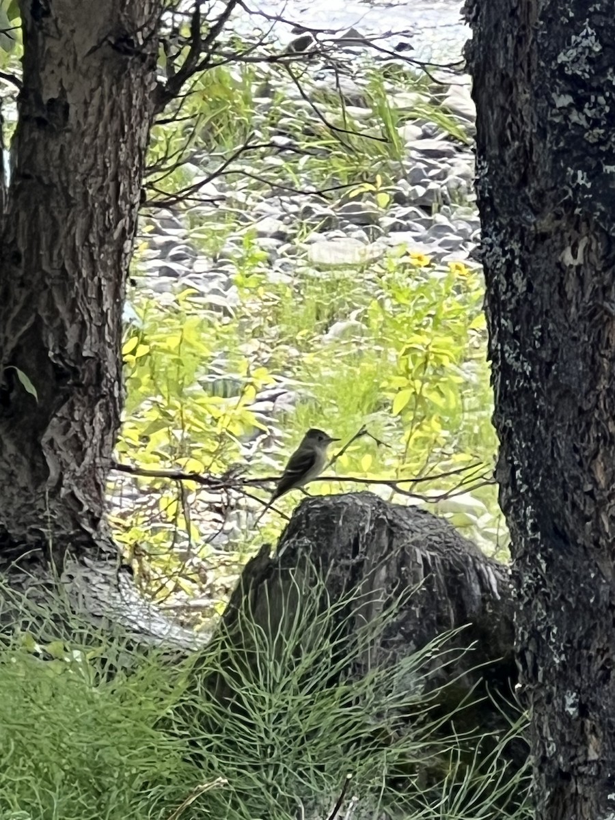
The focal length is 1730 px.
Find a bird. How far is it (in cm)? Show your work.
Position in the image: (303, 464)
Endpoints: (257, 522), (327, 433)
Size in pixels = sqrt((327 - 257)^2 + (522 - 433)^2) = 113 px
Physical size: about 14.5 cm
Depth = focal length * physical size / size in pixels = 1730 * 14.5 / 113 = 222.0 cm
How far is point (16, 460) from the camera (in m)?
1.971
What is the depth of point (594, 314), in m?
1.452
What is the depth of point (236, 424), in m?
2.666
